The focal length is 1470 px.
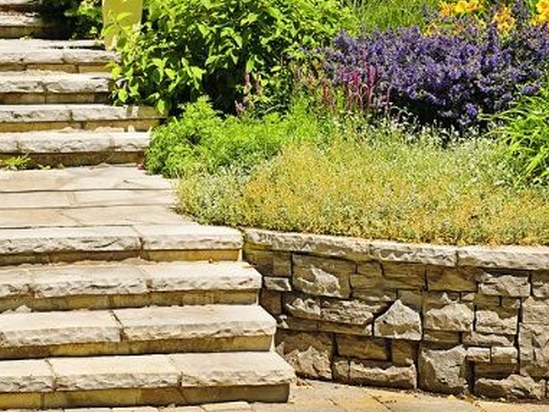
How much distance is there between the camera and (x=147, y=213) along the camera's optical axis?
7.90 m

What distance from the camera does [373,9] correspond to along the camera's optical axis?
10443 millimetres

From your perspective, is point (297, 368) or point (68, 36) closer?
point (297, 368)

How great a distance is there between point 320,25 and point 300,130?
139cm

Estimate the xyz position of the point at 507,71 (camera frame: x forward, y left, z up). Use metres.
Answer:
(8.83, -1.40, 0.81)

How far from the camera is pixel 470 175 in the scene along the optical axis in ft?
25.7

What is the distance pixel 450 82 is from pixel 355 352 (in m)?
2.24

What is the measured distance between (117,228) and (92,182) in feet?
4.56

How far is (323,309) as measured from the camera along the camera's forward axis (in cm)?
719

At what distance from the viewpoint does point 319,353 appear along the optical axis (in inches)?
286

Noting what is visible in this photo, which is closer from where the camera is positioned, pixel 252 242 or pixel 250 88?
pixel 252 242

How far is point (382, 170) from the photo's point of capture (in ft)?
25.5

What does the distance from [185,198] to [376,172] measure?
3.47 ft

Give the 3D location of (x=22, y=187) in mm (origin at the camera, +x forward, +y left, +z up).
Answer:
(8607, 1488, 106)

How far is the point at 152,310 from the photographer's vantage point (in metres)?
7.02

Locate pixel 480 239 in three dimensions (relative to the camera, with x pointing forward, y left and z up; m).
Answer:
(7.12, -1.00, -0.16)

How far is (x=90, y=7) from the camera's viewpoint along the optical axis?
10942mm

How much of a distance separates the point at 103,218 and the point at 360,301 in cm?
153

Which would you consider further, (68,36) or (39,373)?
(68,36)

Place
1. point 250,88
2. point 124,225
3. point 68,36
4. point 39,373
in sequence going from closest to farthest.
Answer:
point 39,373
point 124,225
point 250,88
point 68,36

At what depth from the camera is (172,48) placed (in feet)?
32.3

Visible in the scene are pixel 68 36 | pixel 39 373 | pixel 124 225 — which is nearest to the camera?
pixel 39 373

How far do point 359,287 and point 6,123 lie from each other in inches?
133
